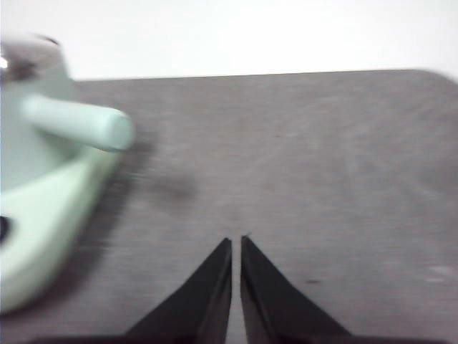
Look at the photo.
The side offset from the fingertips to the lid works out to 162 mm to the left.
